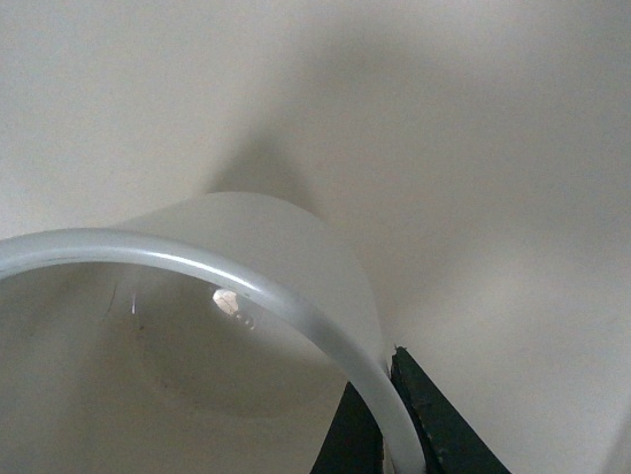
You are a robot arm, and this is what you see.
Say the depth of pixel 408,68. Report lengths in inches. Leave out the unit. 6.5
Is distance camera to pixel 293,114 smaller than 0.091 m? Nope
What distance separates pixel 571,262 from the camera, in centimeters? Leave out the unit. 16.4
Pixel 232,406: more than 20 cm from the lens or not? Nope
